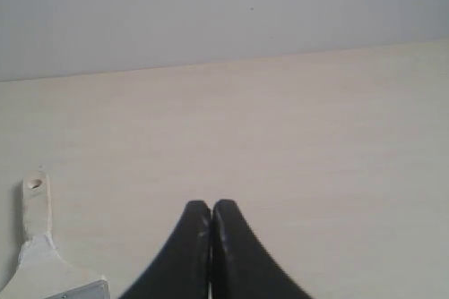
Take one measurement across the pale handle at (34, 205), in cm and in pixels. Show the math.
Real span ≈ 2.7 cm
Opposite edges: (22, 205), (50, 205)
Span in pixels = 50 − 22 = 28 px
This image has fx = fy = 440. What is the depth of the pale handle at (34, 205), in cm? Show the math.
Depth = focal length × real span / span in pixels = 440 × 2.7 / 28 = 42.4 cm
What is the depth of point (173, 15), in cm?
64.8
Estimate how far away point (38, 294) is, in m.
0.330
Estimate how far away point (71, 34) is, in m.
0.647
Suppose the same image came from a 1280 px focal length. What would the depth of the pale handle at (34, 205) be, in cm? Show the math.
Depth = focal length × real span / span in pixels = 1280 × 2.7 / 28 = 123.4 cm
